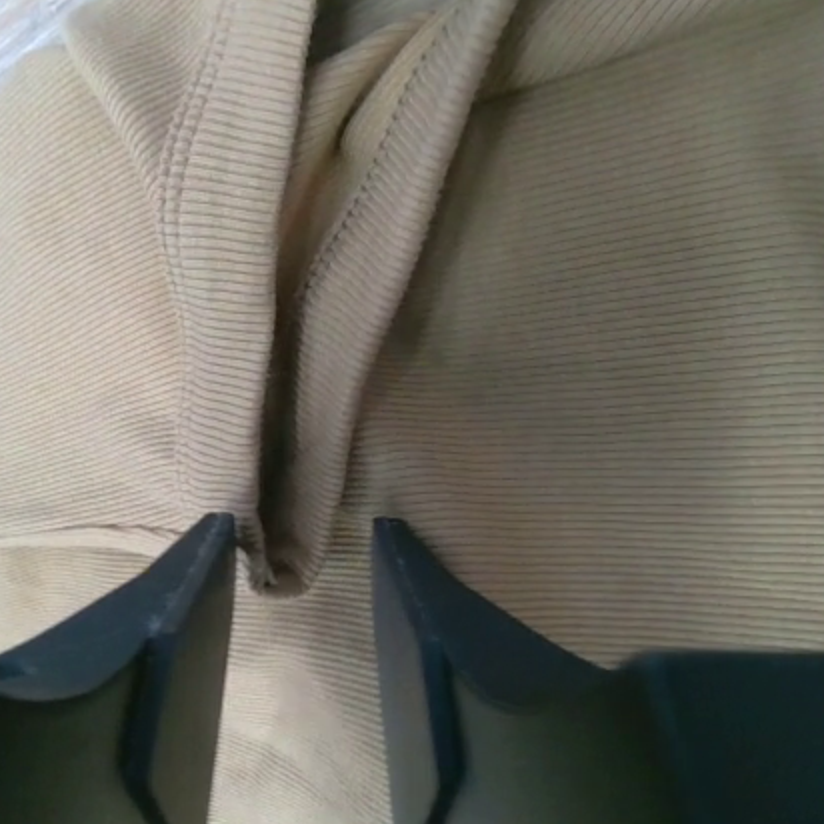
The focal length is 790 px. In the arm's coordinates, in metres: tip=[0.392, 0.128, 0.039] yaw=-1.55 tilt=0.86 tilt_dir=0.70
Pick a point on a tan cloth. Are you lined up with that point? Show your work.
Tan cloth: at (641, 375)
Where the gripper would land, going straight down: (318, 530)
Offset right in the image ≈ 0.055 m
Offset up in the image ≈ 0.035 m
Image right, in the arm's axes = (cos(yaw), sin(yaw)) = (cos(-1.55), sin(-1.55)) = (0.021, -1.000)
Image up, in the arm's axes = (-sin(yaw), cos(yaw)) = (1.000, 0.021)
Move = offset right · image right + offset up · image up = 0.055 · (0.021, -1.000) + 0.035 · (1.000, 0.021) = (0.036, -0.054) m
Target = tip + move = (0.392, 0.128) + (0.036, -0.054) = (0.428, 0.074) m
Length of the move = √(0.036² + (-0.054)²) = 0.065 m
Lined up (within 0.02 m)? 0.065 ≥ 0.02, so no
